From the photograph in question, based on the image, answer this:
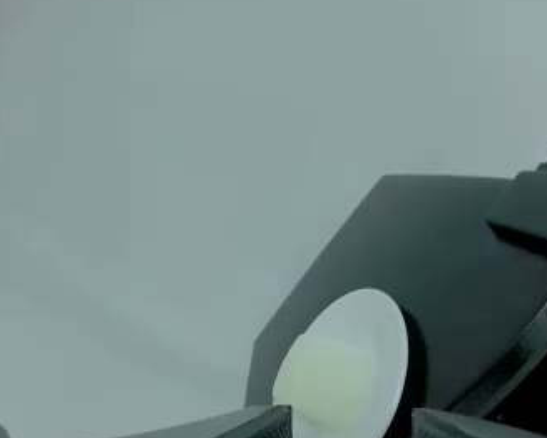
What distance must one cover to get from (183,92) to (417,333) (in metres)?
0.594

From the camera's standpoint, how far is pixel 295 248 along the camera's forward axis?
0.538 m

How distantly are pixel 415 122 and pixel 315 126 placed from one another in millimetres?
215

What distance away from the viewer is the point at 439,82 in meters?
0.479

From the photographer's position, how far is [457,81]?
0.473m

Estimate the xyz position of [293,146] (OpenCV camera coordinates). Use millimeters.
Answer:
(37, -146, 524)

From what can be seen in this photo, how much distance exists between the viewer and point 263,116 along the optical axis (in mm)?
524

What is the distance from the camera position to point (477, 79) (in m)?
0.465

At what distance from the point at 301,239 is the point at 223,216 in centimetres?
17.0

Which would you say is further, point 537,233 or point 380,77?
point 380,77

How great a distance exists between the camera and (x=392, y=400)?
9.2cm

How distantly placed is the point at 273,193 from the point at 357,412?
462 millimetres

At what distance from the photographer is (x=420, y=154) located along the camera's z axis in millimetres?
497

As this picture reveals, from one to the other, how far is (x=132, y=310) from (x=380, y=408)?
64.7cm

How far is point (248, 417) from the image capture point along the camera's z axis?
0.067 metres

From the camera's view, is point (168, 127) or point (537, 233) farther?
point (168, 127)

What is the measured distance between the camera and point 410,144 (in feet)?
1.637

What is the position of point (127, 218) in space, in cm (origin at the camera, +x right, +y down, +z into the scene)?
(-32.6, -1.4, 57.3)

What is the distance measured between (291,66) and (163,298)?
1.848 feet

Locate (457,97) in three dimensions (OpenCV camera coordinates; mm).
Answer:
(387, -306, 477)

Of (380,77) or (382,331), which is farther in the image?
(380,77)
